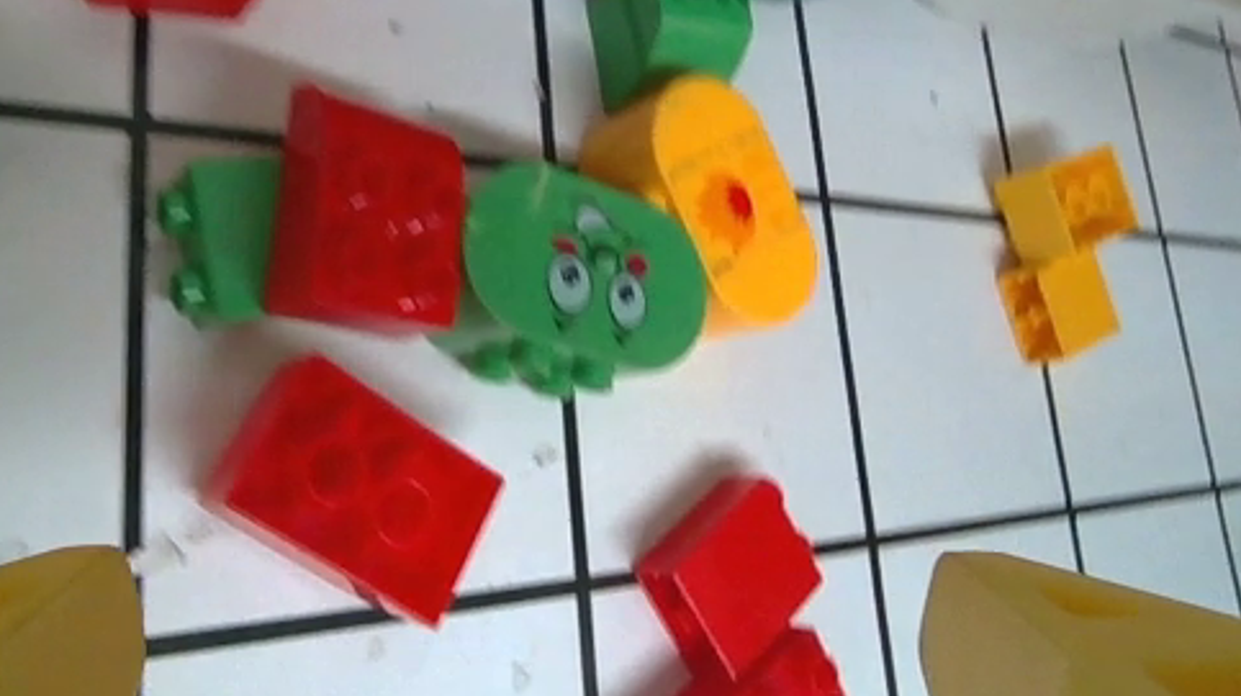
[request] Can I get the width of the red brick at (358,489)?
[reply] Around 3.3 centimeters across.
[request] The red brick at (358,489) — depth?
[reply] Roughly 18.9 centimeters.
